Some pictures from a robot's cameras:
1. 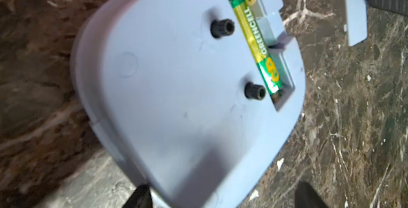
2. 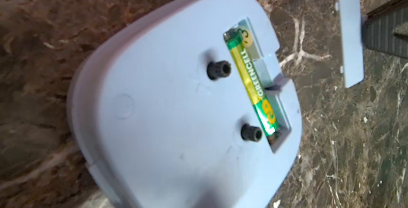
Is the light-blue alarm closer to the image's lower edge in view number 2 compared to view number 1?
yes

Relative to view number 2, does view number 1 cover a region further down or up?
down

